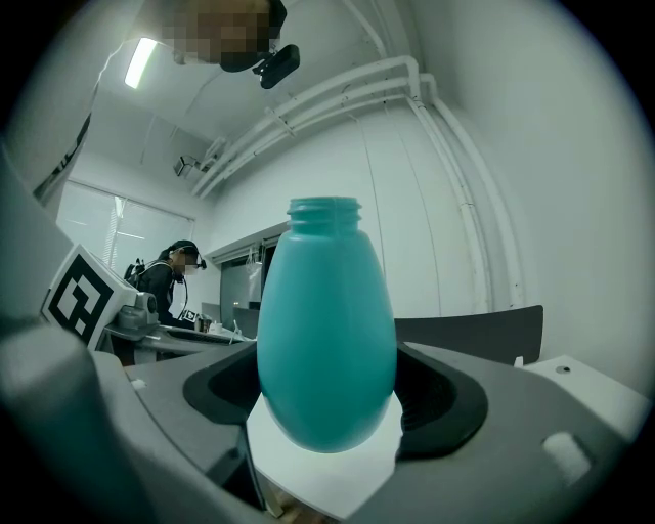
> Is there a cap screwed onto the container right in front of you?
No, its threaded neck is open.
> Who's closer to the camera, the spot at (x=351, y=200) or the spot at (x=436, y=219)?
spot at (x=351, y=200)
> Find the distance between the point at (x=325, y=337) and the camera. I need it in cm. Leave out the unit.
6.4
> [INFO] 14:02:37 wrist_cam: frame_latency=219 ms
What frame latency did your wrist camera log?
The logged frame latency was 219 ms.
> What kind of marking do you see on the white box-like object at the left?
A black-and-white square marker pattern
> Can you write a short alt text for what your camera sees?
A teal plastic bottle held between dark gripper fingers in a white room with pipes along the ceiling.
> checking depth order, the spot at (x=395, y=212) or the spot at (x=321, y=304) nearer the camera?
spot at (x=321, y=304)
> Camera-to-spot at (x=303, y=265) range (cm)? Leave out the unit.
7.0
